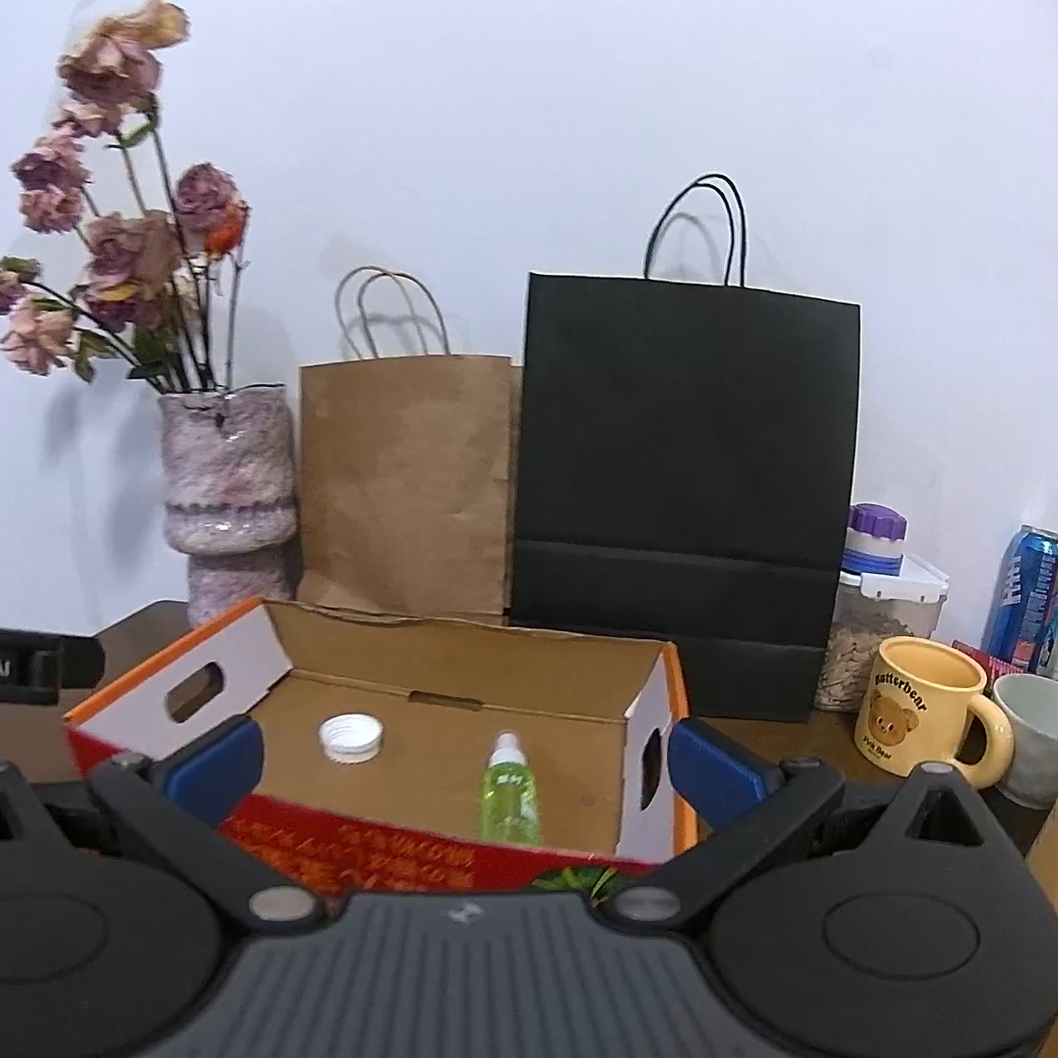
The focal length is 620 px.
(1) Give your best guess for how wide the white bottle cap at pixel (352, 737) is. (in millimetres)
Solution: 44 mm
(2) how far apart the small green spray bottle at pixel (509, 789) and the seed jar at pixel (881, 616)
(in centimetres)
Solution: 32.9 cm
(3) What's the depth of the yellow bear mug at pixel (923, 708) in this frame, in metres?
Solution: 0.343 m
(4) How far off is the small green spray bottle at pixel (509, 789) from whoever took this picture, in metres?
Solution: 0.336 m
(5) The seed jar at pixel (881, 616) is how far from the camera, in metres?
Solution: 0.417 m
